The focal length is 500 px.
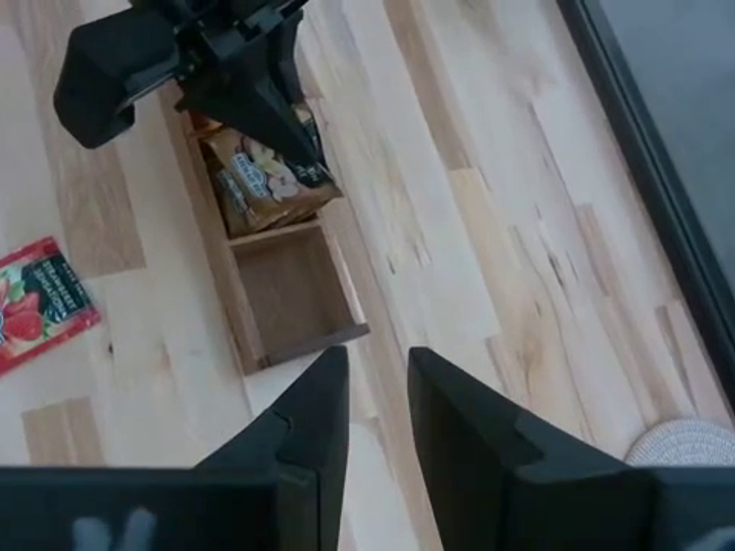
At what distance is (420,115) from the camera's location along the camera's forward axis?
456mm

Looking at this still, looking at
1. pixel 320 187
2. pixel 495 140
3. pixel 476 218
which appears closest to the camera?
pixel 320 187

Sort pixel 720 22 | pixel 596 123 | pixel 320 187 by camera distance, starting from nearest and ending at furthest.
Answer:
pixel 320 187, pixel 596 123, pixel 720 22

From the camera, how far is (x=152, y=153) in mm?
353

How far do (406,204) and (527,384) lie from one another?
0.596 ft

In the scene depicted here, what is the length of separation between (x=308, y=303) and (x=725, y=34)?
2890 millimetres

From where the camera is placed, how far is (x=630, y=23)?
7.211ft

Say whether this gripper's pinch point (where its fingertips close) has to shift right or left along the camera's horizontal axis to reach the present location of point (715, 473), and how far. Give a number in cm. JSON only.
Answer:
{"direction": "right", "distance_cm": 2.3}

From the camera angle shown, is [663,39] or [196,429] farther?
[663,39]

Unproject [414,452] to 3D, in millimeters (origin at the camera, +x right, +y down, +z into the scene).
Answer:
(34, 131, 370)

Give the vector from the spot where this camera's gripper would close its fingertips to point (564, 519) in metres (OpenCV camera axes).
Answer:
(0.017, 0.004, -0.060)

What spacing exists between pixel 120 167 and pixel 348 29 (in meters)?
0.242

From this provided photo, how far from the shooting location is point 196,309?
13.26 inches

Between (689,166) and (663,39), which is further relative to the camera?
(663,39)

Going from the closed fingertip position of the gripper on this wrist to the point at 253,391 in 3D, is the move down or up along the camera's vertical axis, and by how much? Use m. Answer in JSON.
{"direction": "down", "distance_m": 0.061}

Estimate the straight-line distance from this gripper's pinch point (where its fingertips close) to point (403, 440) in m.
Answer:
0.281

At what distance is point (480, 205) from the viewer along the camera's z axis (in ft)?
1.493

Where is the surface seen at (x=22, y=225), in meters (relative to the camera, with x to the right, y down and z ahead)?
(-0.226, -0.033, 0.307)

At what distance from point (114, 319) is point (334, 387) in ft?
0.927

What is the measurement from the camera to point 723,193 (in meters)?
2.097

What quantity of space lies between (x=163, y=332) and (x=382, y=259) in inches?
6.92

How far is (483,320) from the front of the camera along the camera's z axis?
42.4 centimetres

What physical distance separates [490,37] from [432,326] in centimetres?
31.4

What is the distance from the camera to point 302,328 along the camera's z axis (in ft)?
1.161

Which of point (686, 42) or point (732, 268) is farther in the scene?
point (686, 42)

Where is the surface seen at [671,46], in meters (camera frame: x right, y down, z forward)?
(1.316, -0.996, 2.253)

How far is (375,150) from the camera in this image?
42.8 centimetres
